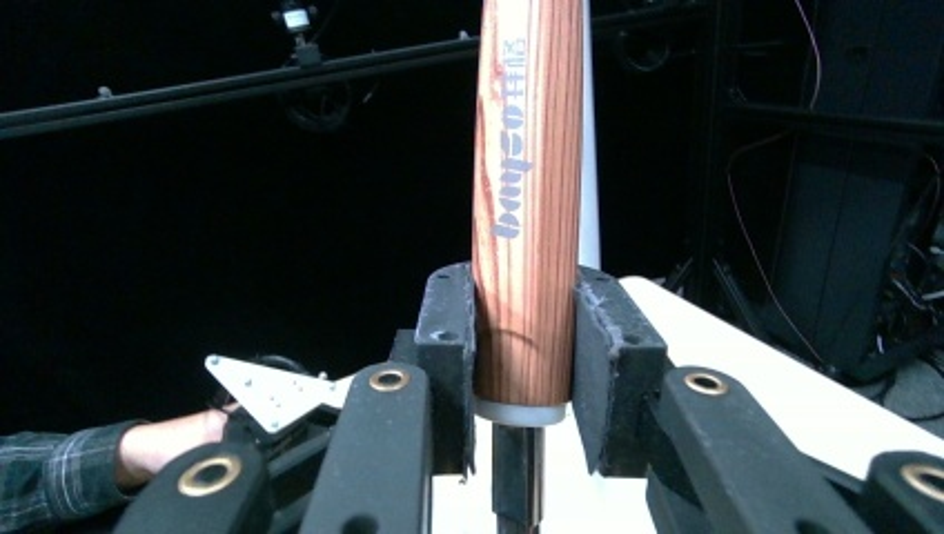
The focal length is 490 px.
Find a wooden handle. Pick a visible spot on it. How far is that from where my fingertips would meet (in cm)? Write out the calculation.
Where the fingertips would meet: pixel (509, 295), depth ≈ 11.2 cm
Wooden handle: pixel (526, 199), depth ≈ 8.9 cm
Forward = object depth − fingertip depth = 8.9 − 11.2 = -2.3 cm
Right of the fingertips ≈ 0.1 cm
Down from the fingertips ≈ -1.9 cm
Distance = √(forward² + right² + down²) = √((-2.3)² + 0.1² + (-1.9)²) = 3.0 cm
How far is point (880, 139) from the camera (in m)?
1.049
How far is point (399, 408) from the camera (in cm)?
6.3
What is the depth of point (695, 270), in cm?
156.3
